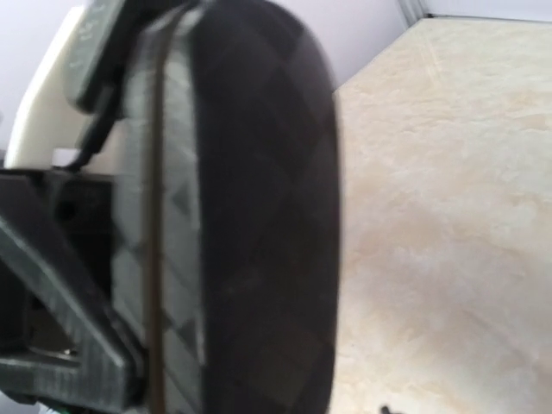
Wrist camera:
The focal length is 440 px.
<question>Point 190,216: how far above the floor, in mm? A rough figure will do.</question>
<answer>269 mm</answer>
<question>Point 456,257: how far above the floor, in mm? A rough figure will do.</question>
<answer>0 mm</answer>
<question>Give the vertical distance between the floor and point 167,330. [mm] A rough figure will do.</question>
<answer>253 mm</answer>
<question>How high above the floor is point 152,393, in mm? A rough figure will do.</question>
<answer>243 mm</answer>
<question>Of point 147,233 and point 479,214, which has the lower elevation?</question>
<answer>point 479,214</answer>
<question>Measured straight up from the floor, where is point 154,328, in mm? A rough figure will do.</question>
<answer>253 mm</answer>
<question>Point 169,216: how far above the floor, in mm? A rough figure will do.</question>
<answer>270 mm</answer>
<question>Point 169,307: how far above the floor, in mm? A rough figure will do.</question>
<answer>257 mm</answer>
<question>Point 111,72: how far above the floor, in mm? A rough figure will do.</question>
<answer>286 mm</answer>
